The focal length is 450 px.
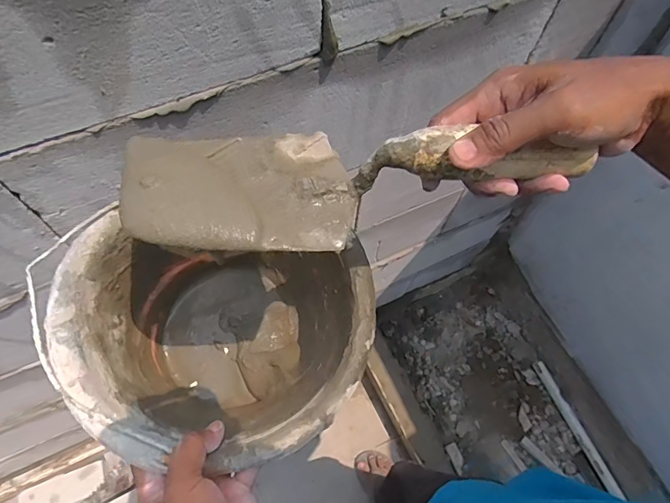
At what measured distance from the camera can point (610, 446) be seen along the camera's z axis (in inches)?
47.32

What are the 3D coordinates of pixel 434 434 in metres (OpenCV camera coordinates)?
(0.274, 0.505, 1.230)

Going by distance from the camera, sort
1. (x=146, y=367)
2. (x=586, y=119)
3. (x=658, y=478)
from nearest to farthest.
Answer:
(x=586, y=119) → (x=146, y=367) → (x=658, y=478)

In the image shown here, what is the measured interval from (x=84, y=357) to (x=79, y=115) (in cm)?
19.3

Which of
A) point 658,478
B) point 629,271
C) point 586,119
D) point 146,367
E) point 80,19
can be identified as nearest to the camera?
point 586,119

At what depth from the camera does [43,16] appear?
0.956 ft

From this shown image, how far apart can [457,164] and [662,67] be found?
0.118 m

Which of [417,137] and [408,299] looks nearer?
[417,137]

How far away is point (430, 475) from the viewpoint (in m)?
0.760

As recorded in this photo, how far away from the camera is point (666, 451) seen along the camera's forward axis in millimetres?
1072

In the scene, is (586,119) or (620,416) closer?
(586,119)

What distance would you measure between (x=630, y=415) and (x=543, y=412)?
0.736 feet

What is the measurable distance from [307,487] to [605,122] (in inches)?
47.35

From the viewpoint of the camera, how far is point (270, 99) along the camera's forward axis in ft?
1.424

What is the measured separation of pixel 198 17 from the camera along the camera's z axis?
0.337m

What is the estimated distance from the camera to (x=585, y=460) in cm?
125.0

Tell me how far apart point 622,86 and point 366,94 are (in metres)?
0.295

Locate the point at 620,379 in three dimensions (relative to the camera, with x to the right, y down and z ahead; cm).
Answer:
(70.6, 31.7, 110.6)

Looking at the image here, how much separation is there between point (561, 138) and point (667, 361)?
39.56 inches

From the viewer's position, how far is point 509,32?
50.8cm

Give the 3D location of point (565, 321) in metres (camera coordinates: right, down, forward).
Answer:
(0.616, 0.188, 1.193)

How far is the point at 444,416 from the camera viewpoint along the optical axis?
4.311 feet

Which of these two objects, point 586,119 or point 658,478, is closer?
point 586,119
